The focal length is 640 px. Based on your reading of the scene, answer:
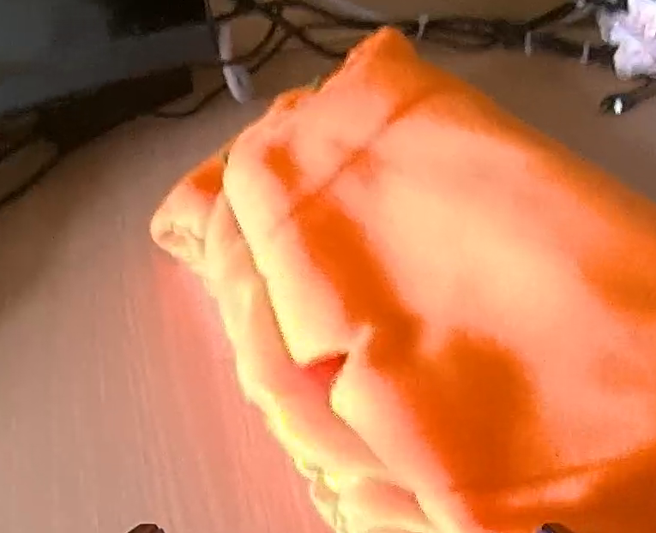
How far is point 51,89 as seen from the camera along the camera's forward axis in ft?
0.875

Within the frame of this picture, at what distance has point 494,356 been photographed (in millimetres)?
216

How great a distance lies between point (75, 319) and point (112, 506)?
0.107m

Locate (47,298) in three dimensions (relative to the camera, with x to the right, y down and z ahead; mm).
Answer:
(-140, 12, 304)

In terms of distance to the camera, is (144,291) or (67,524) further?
(144,291)

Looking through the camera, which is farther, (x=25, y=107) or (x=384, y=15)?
(x=384, y=15)

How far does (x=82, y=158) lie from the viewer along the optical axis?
1.335ft

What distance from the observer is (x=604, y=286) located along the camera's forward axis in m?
0.217

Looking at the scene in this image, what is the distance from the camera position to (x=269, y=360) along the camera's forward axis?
0.230m

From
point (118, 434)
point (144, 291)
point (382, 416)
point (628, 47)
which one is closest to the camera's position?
point (382, 416)

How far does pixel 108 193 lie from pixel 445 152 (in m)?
0.207

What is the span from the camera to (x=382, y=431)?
201 millimetres

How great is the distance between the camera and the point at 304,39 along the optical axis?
1.467 ft

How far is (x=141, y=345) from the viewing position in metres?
0.274

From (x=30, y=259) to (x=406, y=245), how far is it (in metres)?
0.210

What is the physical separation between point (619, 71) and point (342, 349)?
36.4 centimetres

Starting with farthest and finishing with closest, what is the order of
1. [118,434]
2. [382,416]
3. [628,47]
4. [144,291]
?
[628,47] → [144,291] → [118,434] → [382,416]

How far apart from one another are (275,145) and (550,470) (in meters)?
0.178

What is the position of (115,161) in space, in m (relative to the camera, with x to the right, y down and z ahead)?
(-0.136, -0.071, 0.400)

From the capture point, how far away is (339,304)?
0.229 m

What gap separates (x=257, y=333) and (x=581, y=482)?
0.125 m

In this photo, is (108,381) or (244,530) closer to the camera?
(244,530)

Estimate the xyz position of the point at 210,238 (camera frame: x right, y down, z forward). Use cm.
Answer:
(-5.0, -1.3, 27.7)
